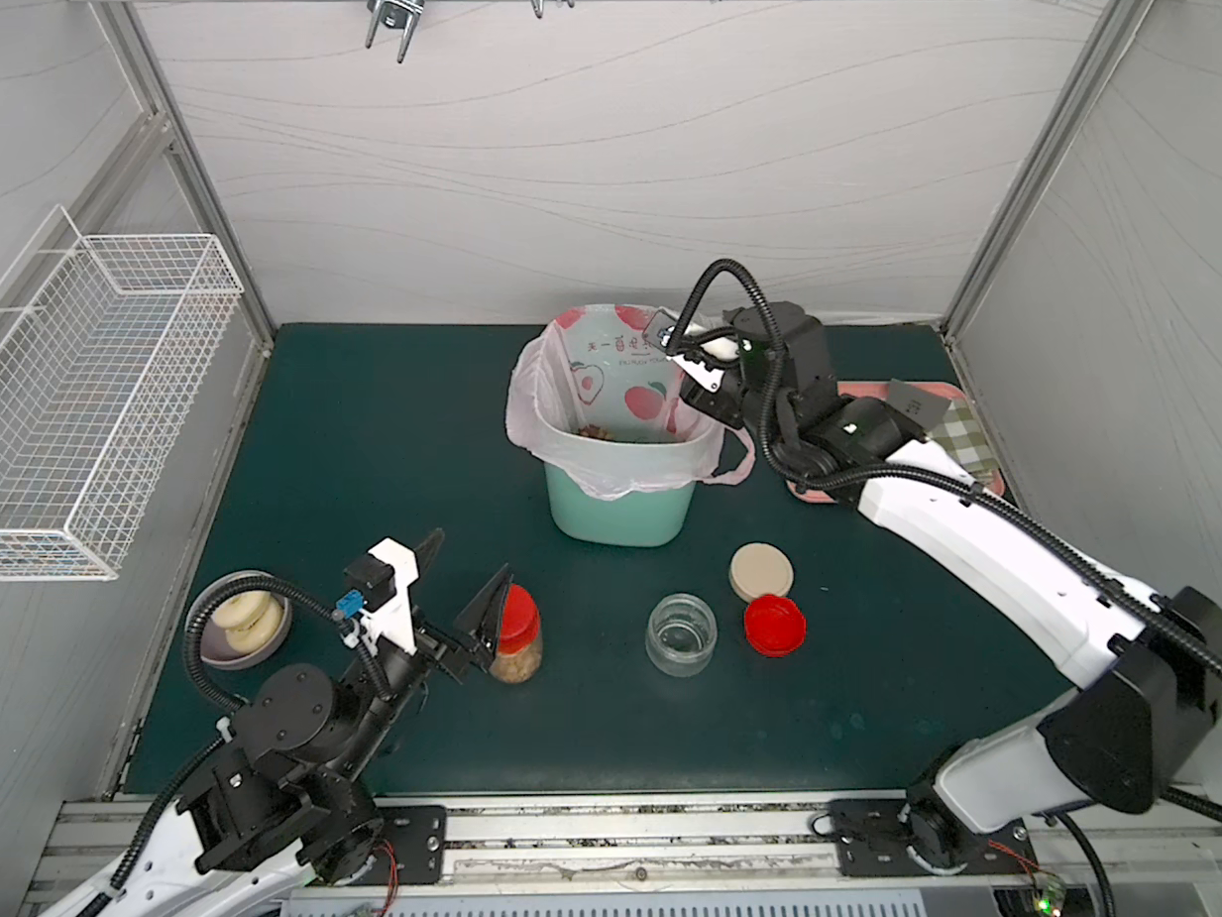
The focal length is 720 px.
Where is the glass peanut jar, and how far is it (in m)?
(682, 630), 0.904 m
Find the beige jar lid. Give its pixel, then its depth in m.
(759, 568), 0.942 m
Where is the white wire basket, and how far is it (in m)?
(56, 431), 0.702 m
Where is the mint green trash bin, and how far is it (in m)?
(657, 515), 0.933 m
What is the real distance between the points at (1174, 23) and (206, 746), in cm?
123.6
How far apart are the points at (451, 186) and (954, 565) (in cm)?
83.8
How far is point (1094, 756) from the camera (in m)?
0.456
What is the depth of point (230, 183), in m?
1.052
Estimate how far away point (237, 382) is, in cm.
119.0
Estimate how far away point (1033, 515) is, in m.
1.070
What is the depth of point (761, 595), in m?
0.909
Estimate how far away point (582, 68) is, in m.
0.930
